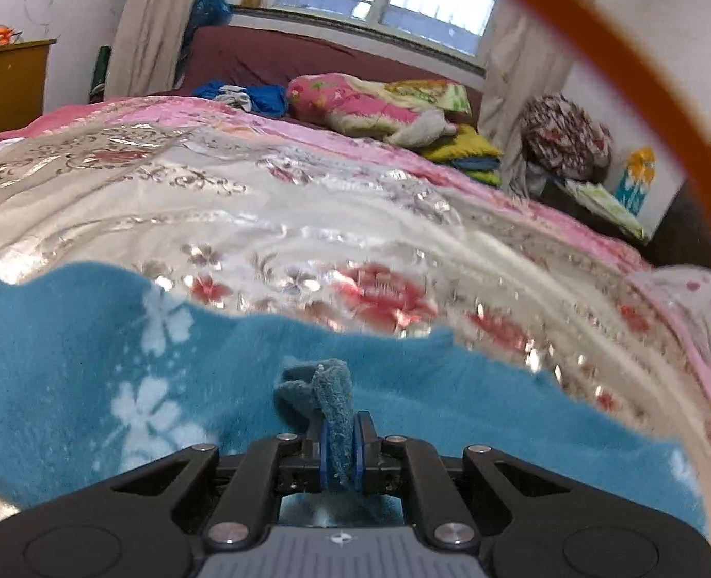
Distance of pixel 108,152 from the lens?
Close to 0.50 m.
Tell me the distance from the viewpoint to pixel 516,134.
Its depth is about 1.77 m.
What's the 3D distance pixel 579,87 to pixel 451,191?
About 1.75 m.
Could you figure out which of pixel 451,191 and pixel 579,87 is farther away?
Pixel 579,87 is more distant.
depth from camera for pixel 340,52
1.71 m.
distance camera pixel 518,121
The depth is 1.74 m.
